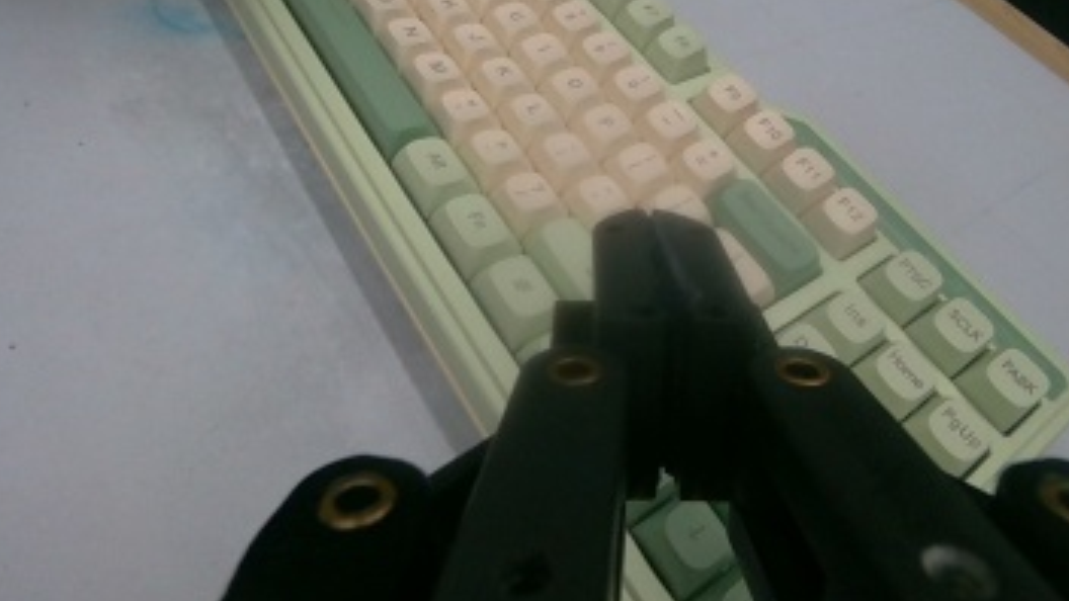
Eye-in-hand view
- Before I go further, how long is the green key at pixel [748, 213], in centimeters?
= 3.6
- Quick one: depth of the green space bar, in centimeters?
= 19.8
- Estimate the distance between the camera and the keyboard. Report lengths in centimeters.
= 20.9
